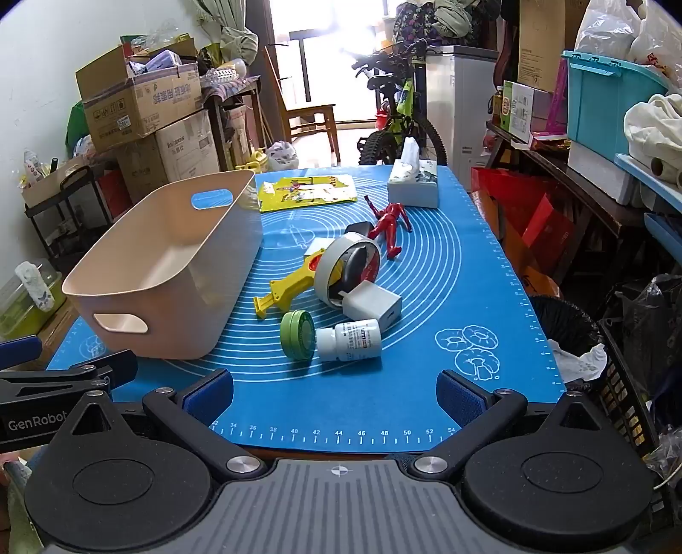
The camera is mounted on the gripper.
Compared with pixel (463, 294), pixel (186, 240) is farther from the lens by one hundred forty-seven millimetres.
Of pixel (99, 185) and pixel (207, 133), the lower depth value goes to pixel (99, 185).
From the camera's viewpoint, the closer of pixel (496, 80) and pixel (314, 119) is pixel (496, 80).
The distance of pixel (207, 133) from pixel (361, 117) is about two thousand two hundred seventy-six millimetres.
